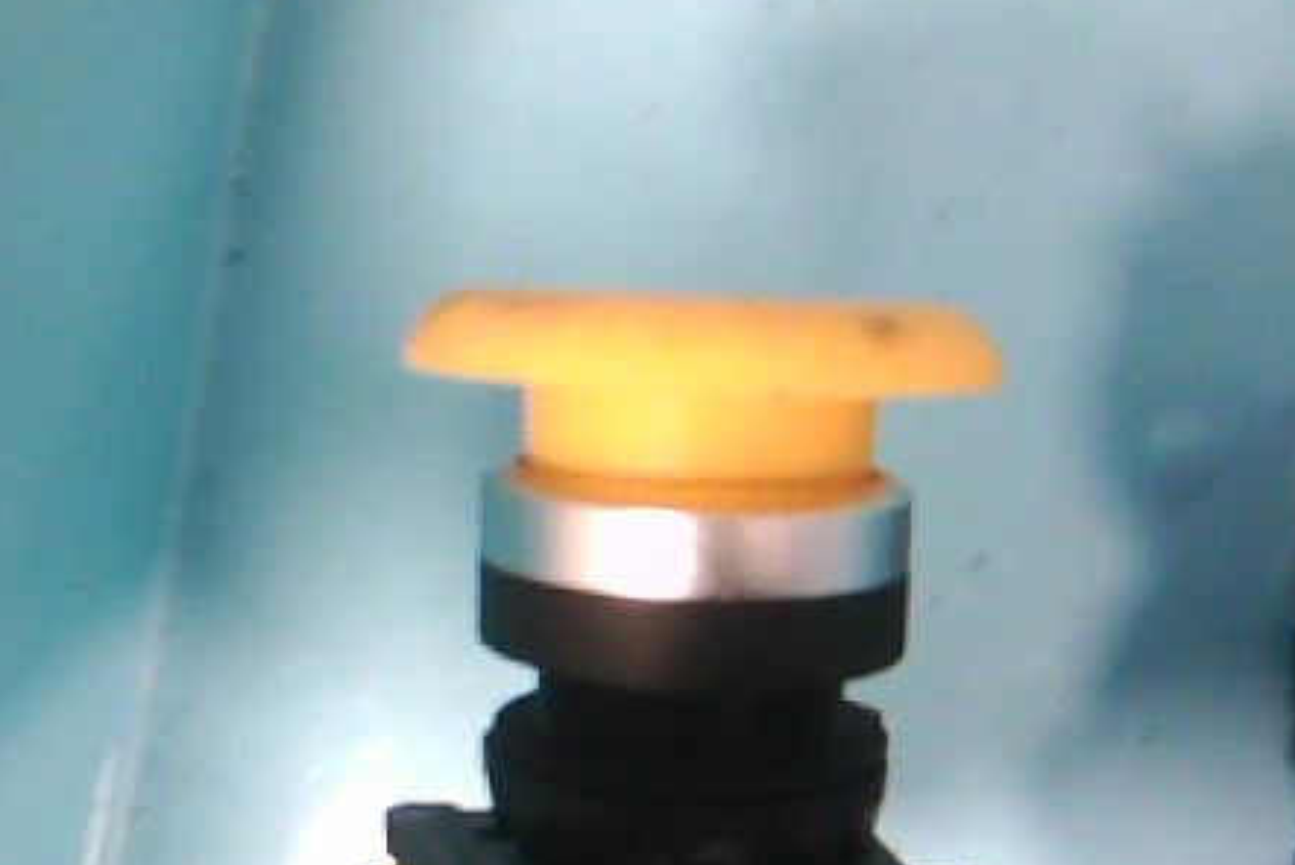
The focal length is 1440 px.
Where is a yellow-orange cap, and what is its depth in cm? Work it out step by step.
Location: (684, 394)
Edge pixels: (698, 496), (705, 297)
Apparent span = √((705 - 698)² + (496 - 297)²) = 199 px
True span ≈ 1.2 cm
Distance = focal length · true span / apparent span = 1440 · 1.2 / 199 = 8.7 cm
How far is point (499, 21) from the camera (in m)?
0.158
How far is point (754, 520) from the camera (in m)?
0.087
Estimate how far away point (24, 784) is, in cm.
14.9
